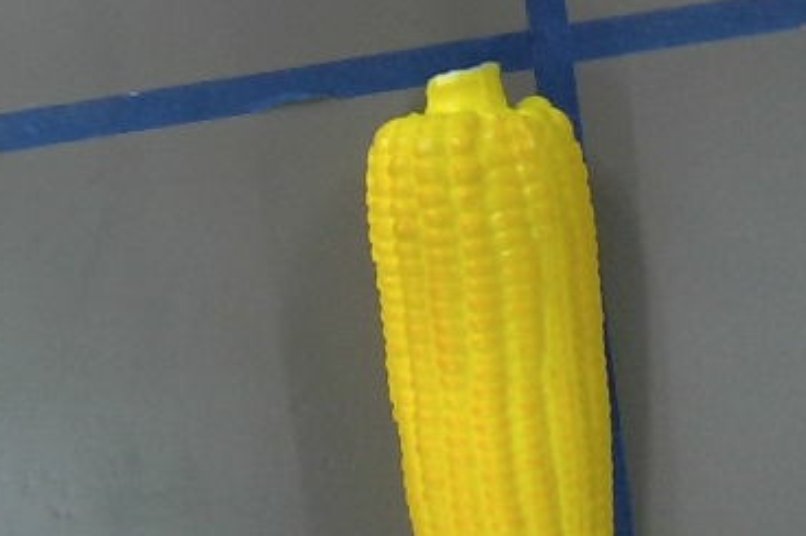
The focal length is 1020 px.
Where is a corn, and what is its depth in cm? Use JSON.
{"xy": [482, 228], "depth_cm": 21.5}
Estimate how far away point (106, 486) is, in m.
0.270
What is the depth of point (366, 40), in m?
0.257
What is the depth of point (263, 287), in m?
0.264
